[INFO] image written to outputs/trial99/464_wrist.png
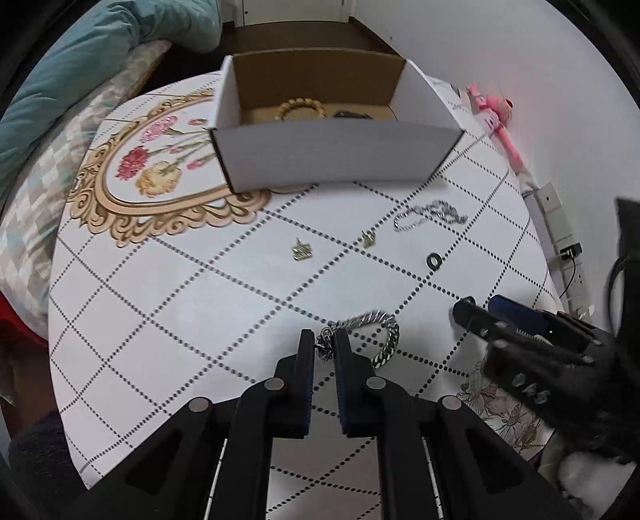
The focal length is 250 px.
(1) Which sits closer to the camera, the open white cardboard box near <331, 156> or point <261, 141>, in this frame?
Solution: point <261, 141>
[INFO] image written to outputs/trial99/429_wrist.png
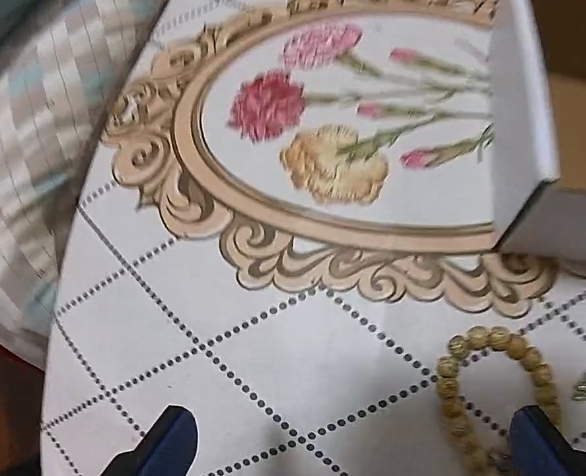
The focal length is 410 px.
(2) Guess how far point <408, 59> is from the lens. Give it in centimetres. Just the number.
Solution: 21.2
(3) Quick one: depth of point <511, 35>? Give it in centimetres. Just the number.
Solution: 13.9
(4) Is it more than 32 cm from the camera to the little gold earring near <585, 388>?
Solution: no
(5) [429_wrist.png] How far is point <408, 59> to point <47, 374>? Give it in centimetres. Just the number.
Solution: 27.5
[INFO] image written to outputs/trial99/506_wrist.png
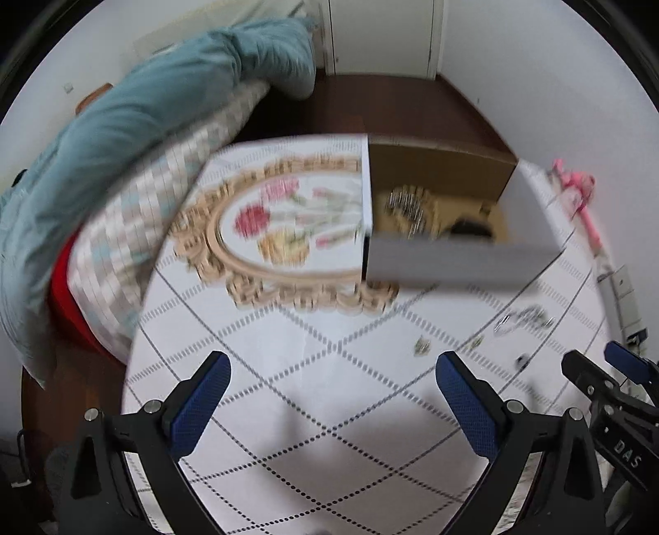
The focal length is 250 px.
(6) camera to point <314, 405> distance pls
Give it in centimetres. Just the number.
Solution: 17.7
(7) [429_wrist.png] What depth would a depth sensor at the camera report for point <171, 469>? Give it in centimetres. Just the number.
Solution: 9.1
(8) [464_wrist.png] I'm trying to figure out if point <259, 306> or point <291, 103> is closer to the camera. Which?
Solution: point <259, 306>
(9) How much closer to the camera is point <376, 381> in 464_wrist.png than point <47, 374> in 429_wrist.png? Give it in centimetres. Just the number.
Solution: 12.2
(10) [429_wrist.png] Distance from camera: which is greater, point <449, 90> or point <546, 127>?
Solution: point <449, 90>
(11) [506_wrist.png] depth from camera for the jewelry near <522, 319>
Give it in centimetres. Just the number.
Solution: 19.2
